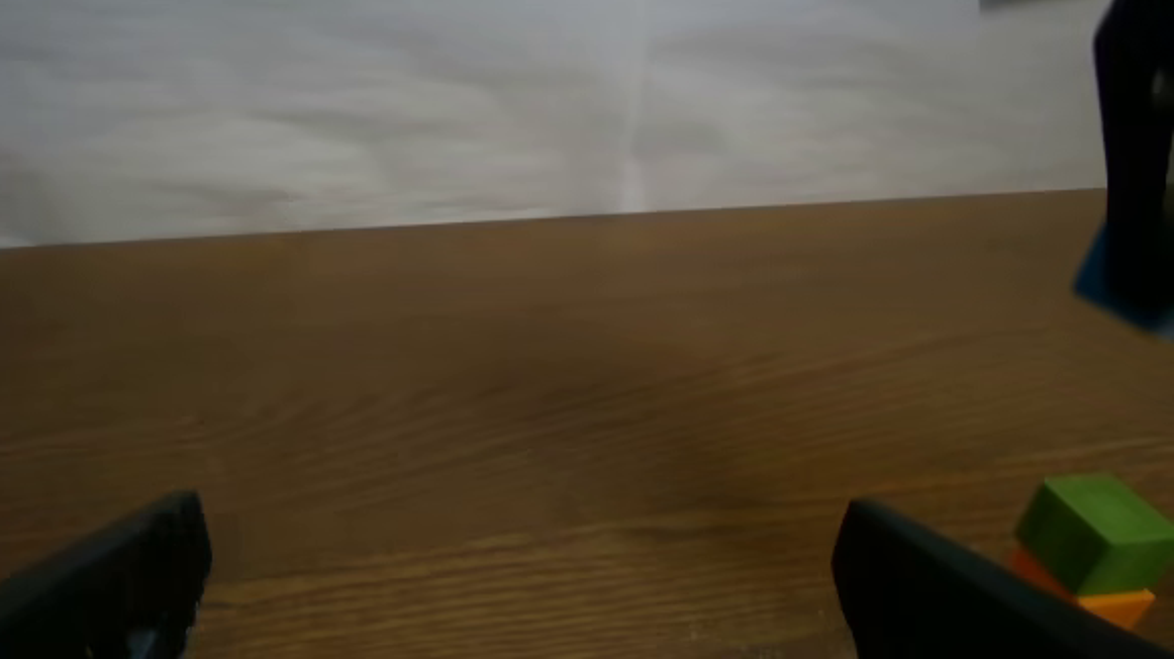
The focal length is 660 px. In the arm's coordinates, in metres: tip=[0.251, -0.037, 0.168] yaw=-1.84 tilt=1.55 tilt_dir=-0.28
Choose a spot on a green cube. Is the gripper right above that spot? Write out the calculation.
Green cube: pixel (1096, 534)
Where the gripper would land: below the image
Offset right in the image ~ 0.187 m
Offset up in the image ~ 0.093 m
Image right, in the arm's axes = (cos(yaw), sin(yaw)) = (cos(-1.84), sin(-1.84)) = (-0.266, -0.964)
Image up, in the arm's axes = (-sin(yaw), cos(yaw)) = (0.964, -0.266)
Move = offset right * image right + offset up * image up = 0.187 * (-0.266, -0.964) + 0.093 * (0.964, -0.266) = (0.040, -0.205) m
Target = tip + move = (0.251, -0.037) + (0.040, -0.205) = (0.291, -0.242) m
Distance to move = sqrt(0.040**2 + (-0.205)**2) = 0.209 m
Lined up (within 0.02 m)? 0.209 >= 0.02, so no
